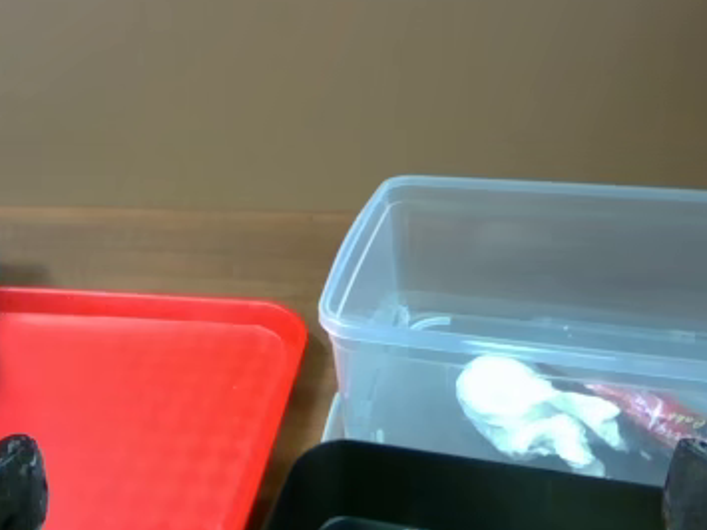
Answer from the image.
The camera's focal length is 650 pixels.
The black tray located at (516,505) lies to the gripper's right.
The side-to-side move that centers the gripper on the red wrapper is 5.2 inches right.
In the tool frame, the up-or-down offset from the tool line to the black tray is 6.3 inches down.
